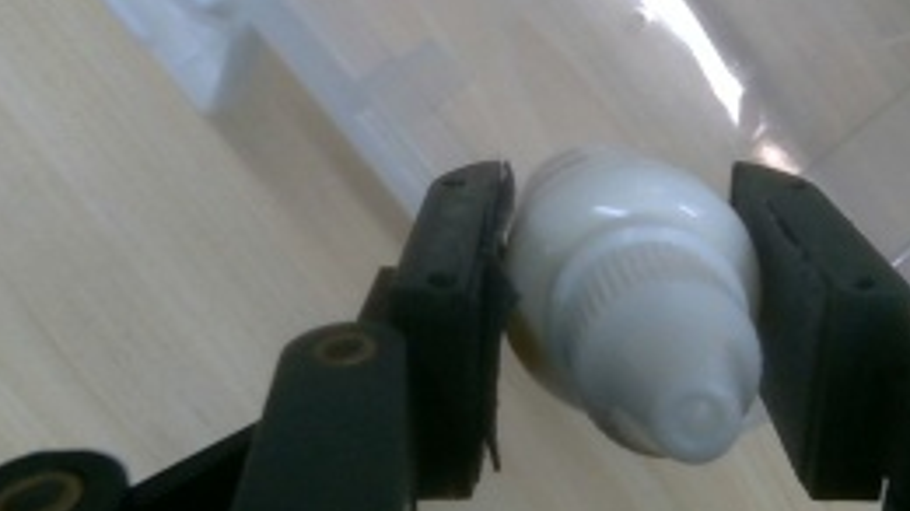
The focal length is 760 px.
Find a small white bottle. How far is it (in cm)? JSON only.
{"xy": [642, 306], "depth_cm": 7.2}
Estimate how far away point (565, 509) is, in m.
0.253
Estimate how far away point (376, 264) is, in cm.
24.6
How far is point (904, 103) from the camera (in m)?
0.247
